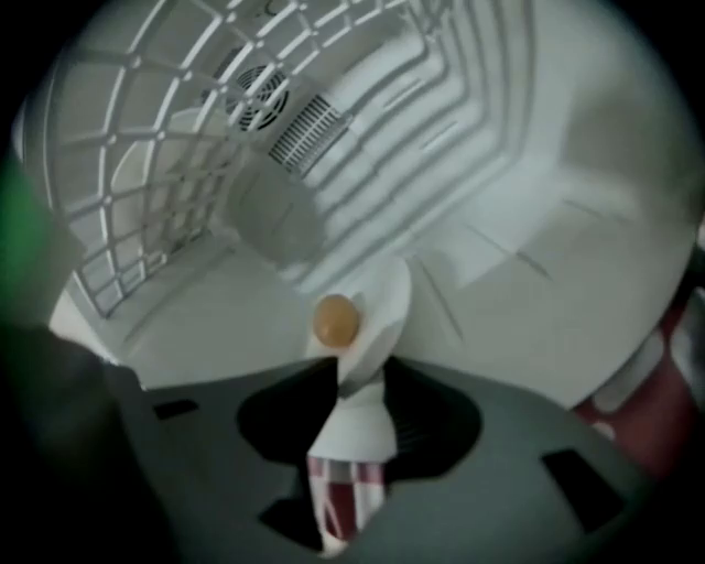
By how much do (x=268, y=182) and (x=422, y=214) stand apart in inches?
7.45

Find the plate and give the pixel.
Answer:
(386, 296)

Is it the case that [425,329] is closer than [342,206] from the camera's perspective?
Yes

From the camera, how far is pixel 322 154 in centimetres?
15.5

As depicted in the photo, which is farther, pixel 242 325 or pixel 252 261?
pixel 252 261

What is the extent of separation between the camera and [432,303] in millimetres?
118

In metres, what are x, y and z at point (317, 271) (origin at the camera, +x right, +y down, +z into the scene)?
(-0.055, -0.009, 0.233)

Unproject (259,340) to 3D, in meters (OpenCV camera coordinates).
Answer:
(-0.107, 0.070, 0.161)

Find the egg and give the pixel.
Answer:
[337, 321]

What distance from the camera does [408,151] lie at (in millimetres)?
148

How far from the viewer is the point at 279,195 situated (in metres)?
0.179

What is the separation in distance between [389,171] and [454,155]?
77 millimetres

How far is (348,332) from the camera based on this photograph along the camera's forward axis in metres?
0.135

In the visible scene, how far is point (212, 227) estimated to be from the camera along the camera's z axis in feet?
0.585

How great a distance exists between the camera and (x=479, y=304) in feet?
0.291

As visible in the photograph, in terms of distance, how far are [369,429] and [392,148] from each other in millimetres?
246

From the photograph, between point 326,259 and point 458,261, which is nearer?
point 458,261

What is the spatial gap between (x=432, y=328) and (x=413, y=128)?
0.193m

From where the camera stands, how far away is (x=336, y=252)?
21.7cm
